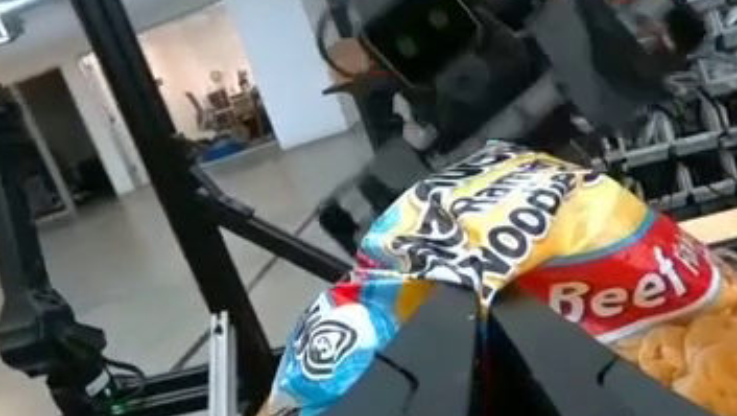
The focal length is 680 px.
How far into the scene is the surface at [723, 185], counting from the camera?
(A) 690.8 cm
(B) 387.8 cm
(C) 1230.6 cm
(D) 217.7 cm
(D) 217.7 cm
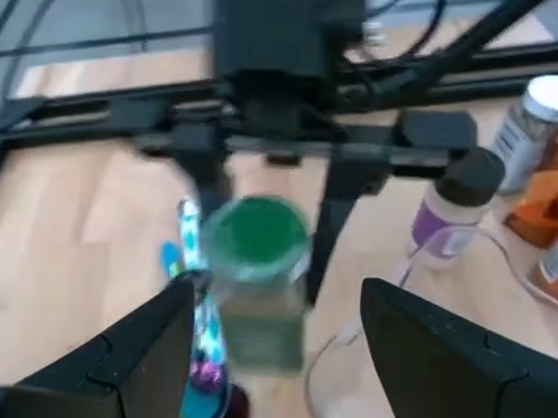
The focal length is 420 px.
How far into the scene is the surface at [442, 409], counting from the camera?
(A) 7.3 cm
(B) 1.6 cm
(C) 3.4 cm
(A) 7.3 cm
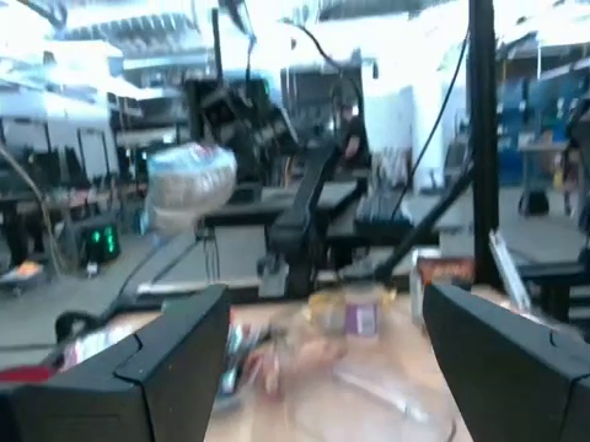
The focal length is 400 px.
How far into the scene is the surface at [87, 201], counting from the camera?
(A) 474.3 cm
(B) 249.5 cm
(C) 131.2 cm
(A) 474.3 cm
